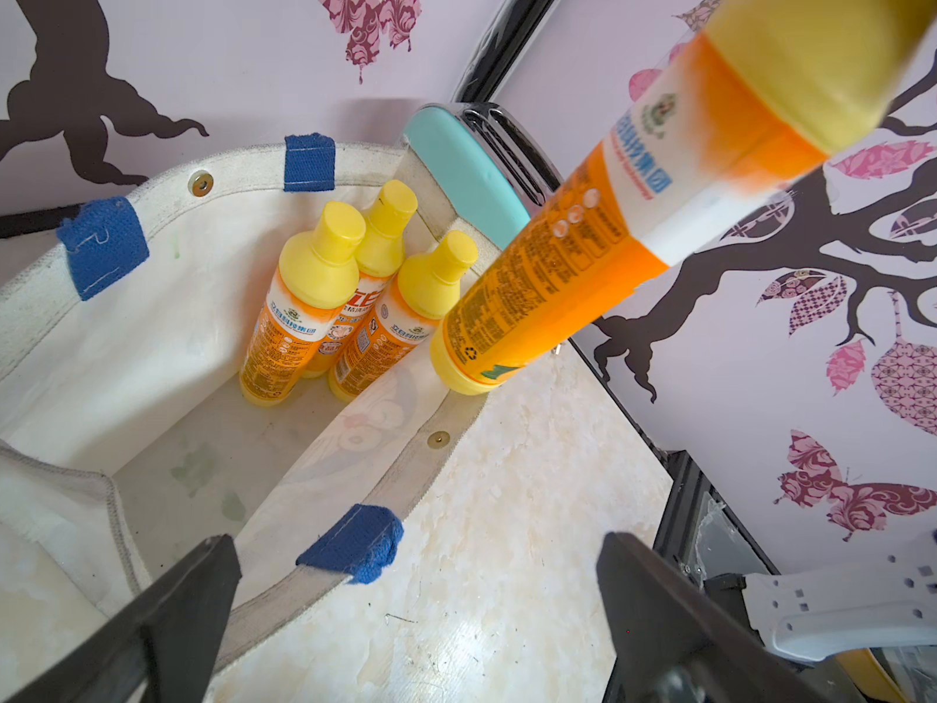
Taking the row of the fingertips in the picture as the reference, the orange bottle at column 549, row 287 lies above it.
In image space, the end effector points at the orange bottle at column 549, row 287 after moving up.
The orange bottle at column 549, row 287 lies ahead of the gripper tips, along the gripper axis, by 0.095 m.
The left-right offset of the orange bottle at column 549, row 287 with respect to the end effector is 0.057 m to the right.
